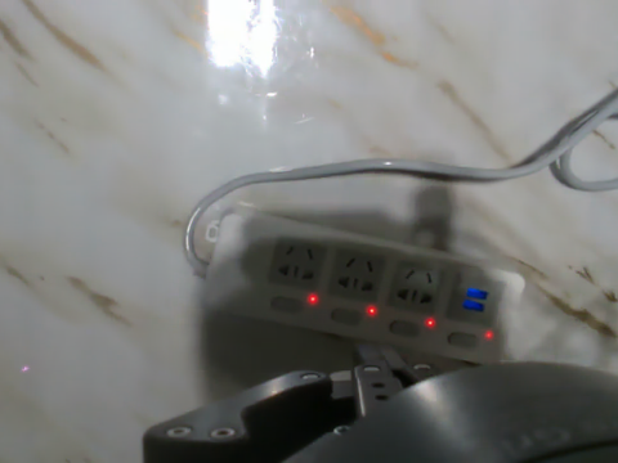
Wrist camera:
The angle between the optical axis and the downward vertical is 12°.
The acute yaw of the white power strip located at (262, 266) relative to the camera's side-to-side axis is 13°.
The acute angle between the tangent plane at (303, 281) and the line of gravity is 89°.
